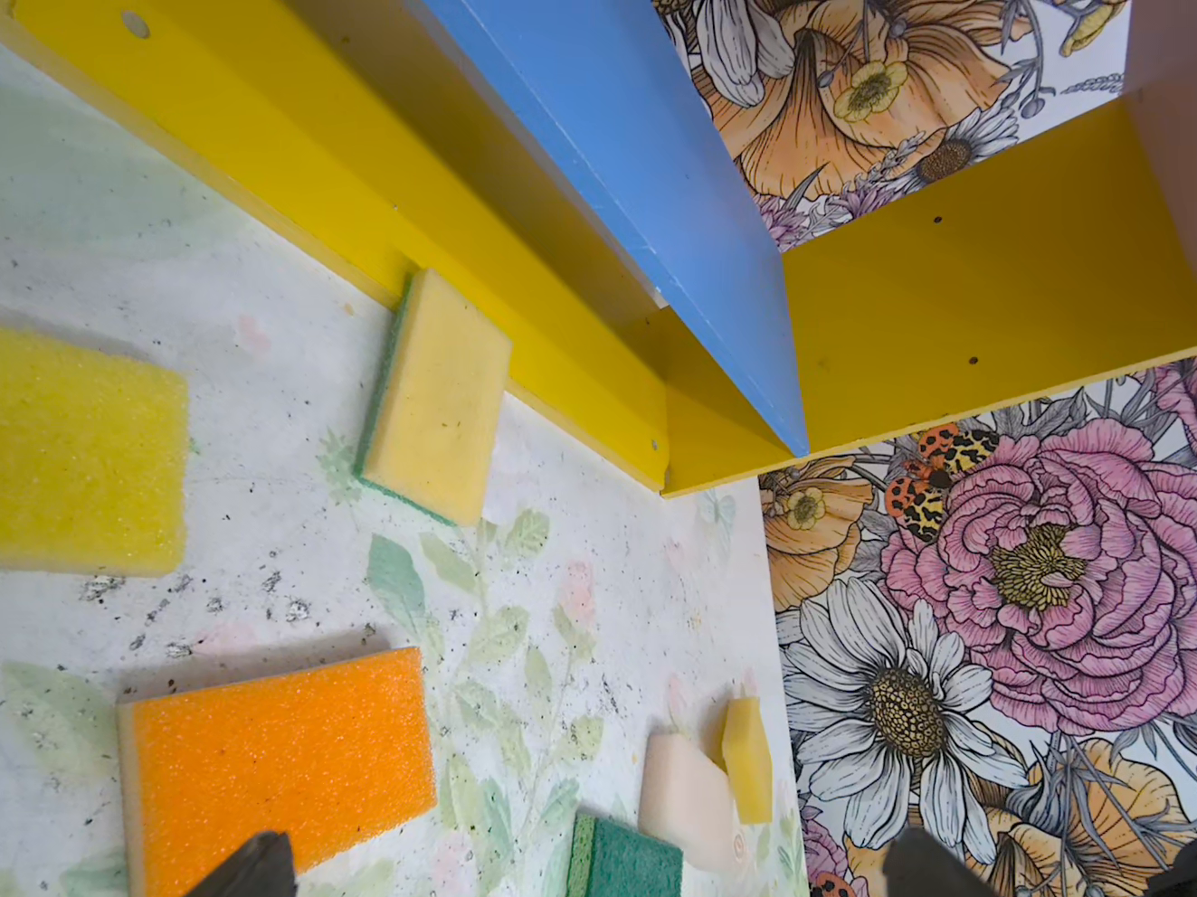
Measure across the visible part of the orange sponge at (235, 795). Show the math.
Physical size ≈ 11.5 cm
Edges: (125, 817), (432, 756)
Size in the image = √((432 - 125)² + (817 - 756)²) = 313 px
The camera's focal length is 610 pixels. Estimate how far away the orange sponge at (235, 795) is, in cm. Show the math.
Depth = focal length × physical size / size in the image = 610 × 11.5 / 313 = 22.4 cm
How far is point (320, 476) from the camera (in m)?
0.289
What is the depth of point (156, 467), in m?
0.216
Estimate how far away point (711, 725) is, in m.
0.587
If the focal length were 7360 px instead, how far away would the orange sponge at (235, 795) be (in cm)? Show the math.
Depth = focal length × physical size / size in the image = 7360 × 11.5 / 313 = 270.4 cm
